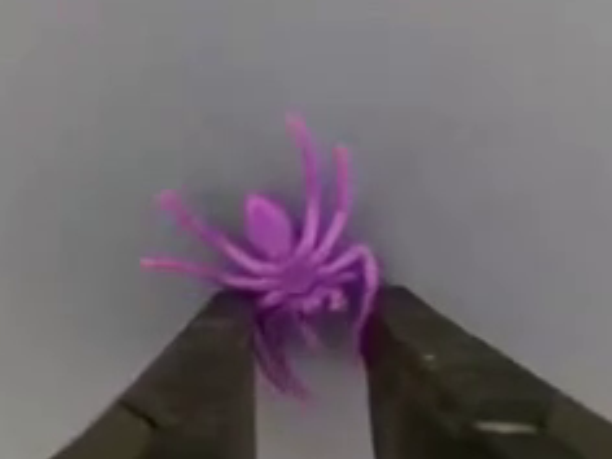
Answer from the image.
The point at x=138, y=431 nearer to the lens than the tiny purple spider near x=286, y=260?
yes

Along the viewing direction, how far away is the point at x=112, y=219? Round it. Tell me briefly.
Roughly 10 centimetres.

i need the depth for the point at x=22, y=206
Round it. Answer in a sentence.
It's roughly 10 centimetres from the lens.

Camera distance of the point at x=47, y=195? Round it. Tell me briefly.
Close to 10 centimetres.

Does the point at x=229, y=351 sit beyond the 20 centimetres mark from the camera?
no

What's the distance to the point at x=564, y=99 from the camera position? Round it. Answer in a sentence.
It's roughly 10 centimetres from the lens.

